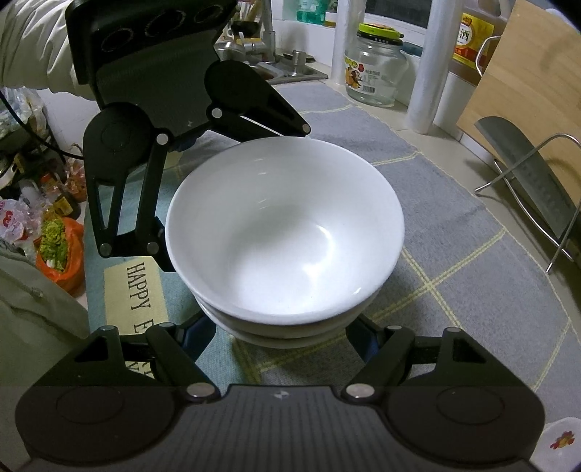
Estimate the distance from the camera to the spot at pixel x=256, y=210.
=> 15.5 cm.
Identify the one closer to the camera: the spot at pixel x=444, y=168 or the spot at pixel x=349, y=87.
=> The spot at pixel x=444, y=168.
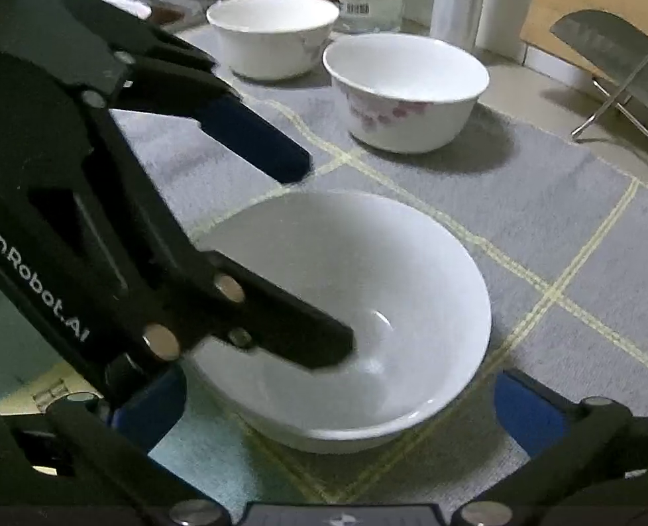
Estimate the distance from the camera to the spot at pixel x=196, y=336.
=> 10.5 cm.
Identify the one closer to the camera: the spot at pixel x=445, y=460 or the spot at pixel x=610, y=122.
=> The spot at pixel x=445, y=460.
